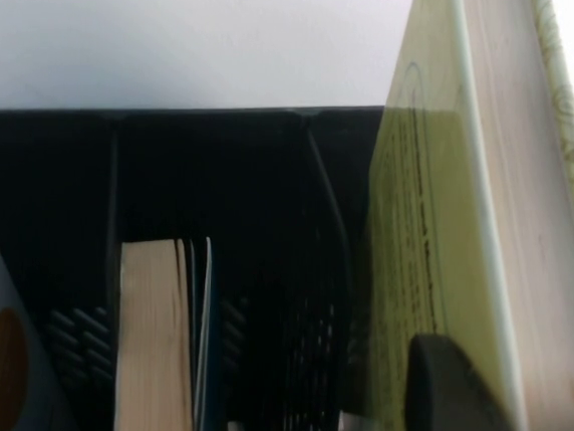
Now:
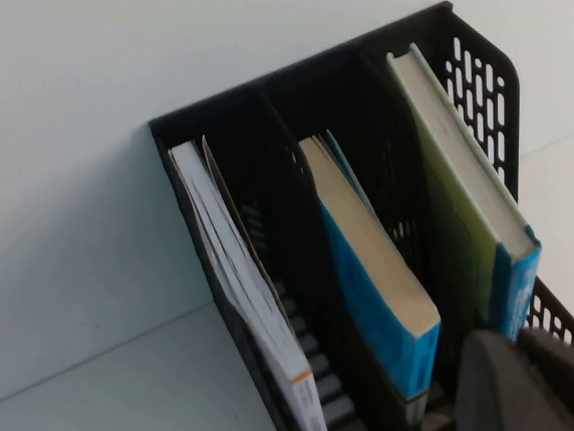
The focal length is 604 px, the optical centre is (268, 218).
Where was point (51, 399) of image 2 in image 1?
out of view
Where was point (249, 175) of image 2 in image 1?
[83, 269]
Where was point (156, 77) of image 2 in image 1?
out of view
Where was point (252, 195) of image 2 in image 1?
[89, 302]
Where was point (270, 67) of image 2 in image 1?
[150, 103]
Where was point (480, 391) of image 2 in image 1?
on the gripper
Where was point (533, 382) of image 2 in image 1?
on the gripper
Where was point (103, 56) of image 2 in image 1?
out of view
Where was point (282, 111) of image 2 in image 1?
[153, 183]
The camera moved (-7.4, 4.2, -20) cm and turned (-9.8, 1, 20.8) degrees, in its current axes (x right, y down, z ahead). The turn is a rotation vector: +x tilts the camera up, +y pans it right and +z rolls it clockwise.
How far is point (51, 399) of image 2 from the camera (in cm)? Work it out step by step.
Match in image 1: out of view, so can't triangulate
Estimated depth ≈ 63.2 cm
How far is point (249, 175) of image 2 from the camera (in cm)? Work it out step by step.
Match in image 1: (83, 269)
Lens distortion: small
With the camera's turn undone = (83, 269) rotated by (9.8, -1, -20.8) degrees = (85, 232)
Disparity in x = 85 − 249 = -164 px
Pixels from centre = 85 − 268 = -183 px
Depth = (focal length × move right − pixels from centre × move ahead) / disparity = (604 × (-7.4) − (-183) × (-20)) / (-164) = (-4469.6 − 3660) / (-164) = -8129.6 / (-164) = 49.6 cm
